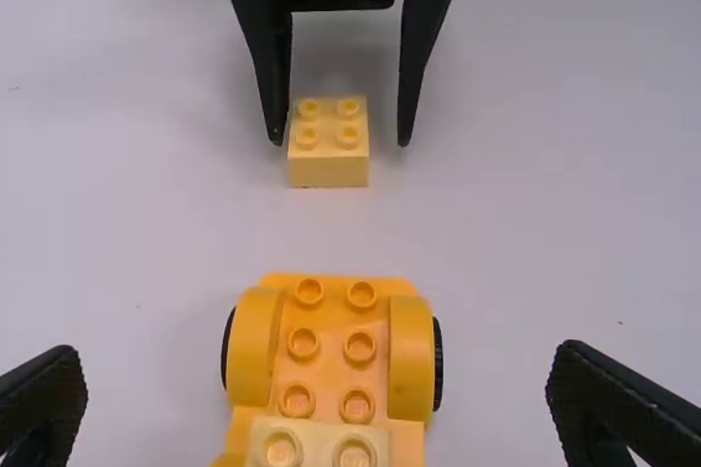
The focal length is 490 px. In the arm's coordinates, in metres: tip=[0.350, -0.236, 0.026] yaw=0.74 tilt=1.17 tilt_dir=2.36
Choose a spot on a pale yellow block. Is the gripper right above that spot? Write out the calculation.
Pale yellow block: pixel (317, 457)
Going straight down, the gripper lands at: (330, 409)
Error right in the image ≈ -0.002 m
Error up in the image ≈ -0.010 m
Image right, in the arm's axes = (cos(yaw), sin(yaw)) = (cos(0.74), sin(0.74)) = (0.738, 0.674)
Image up, in the arm's axes = (-sin(yaw), cos(yaw)) = (-0.674, 0.738)
Move = error right × image right + error up × image up = -0.002 × (0.738, 0.674) + (-0.010) × (-0.674, 0.738) = (0.005, -0.009) m
New position = tip + move = (0.350, -0.236) + (0.005, -0.009) = (0.355, -0.245) m
Distance to move = √(0.005² + (-0.009)²) = 0.010 m
Lined up (within 0.02 m)? 0.010 < 0.02, so yes
